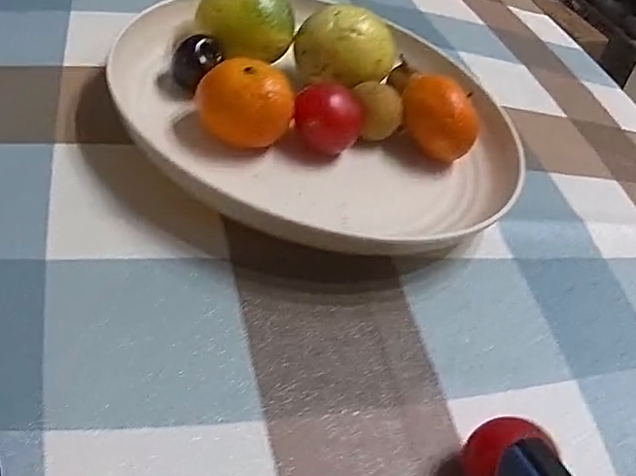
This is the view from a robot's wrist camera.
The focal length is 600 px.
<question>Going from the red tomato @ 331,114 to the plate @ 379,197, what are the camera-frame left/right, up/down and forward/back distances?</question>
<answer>right: 22 mm, then down: 36 mm, then forward: 7 mm</answer>
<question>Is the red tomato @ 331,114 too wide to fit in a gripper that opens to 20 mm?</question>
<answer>yes</answer>
